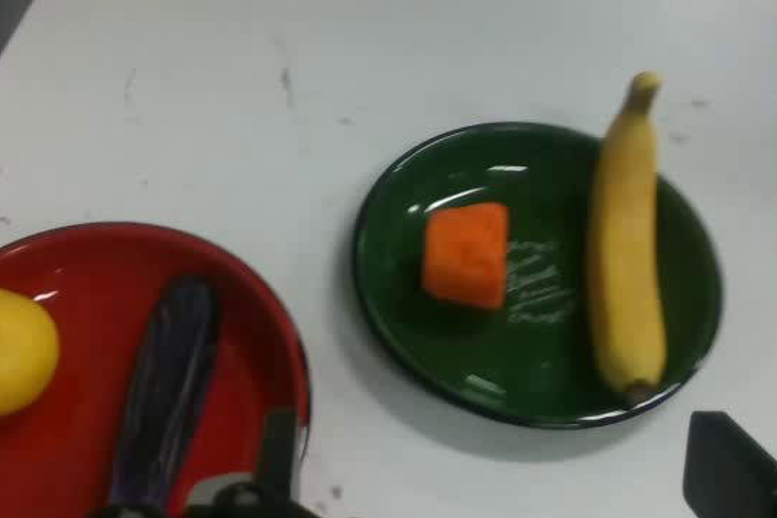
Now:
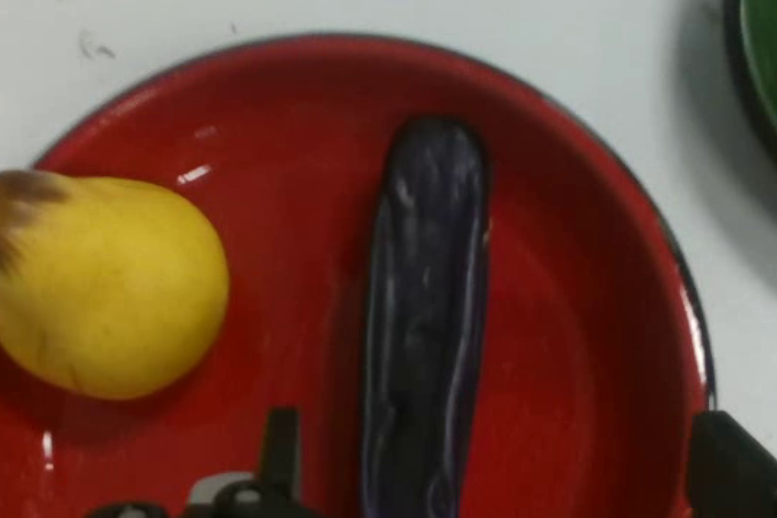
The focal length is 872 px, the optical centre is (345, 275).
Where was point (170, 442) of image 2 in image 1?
[7, 451]
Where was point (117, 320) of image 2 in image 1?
out of view
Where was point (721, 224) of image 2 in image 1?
[347, 350]
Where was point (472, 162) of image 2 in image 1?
[206, 302]
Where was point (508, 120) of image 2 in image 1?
[232, 281]
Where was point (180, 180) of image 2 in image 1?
[39, 297]
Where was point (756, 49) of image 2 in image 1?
[366, 258]
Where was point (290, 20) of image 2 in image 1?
[123, 214]
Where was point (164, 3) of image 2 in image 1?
[46, 195]
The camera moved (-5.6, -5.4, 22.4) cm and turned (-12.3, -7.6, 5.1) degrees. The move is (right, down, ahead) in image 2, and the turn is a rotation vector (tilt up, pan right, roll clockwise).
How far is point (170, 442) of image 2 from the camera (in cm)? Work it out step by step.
Same point in image 1: (7, 451)
Lens distortion: small
Without the rotation = (7, 451) rotated by (12.3, 7.6, -5.1) degrees = (148, 281)
Parallax in y = 281 − 442 = -161 px
Pixels from centre = 281 − 275 = 6 px
Depth = (focal length × move down − pixels from centre × move ahead) / parallax = (872 × (-5.4) − 6 × 22.4) / (-161) = (-4708.8 − 134.4) / (-161) = -4843.2 / (-161) = 30.1 cm
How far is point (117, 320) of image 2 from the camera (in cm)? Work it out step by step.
Same point in image 1: out of view, so can't triangulate
Depth ≈ 24.9 cm
